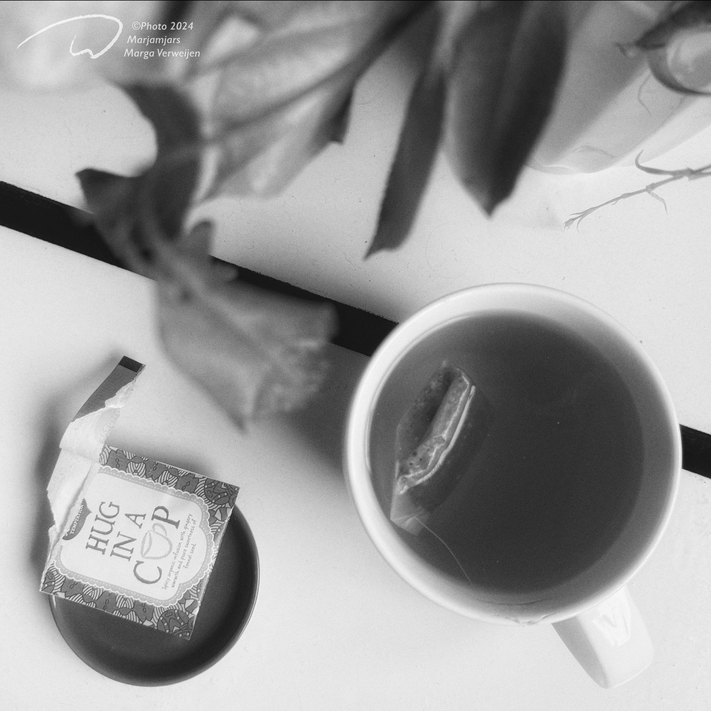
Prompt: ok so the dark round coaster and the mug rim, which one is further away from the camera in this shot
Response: the dark round coaster

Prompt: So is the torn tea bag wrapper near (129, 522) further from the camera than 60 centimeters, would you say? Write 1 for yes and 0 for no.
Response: 0

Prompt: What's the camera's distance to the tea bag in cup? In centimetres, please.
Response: 30.7 centimeters

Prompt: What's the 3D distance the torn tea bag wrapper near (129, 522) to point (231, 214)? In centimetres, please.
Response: 10.4 centimeters

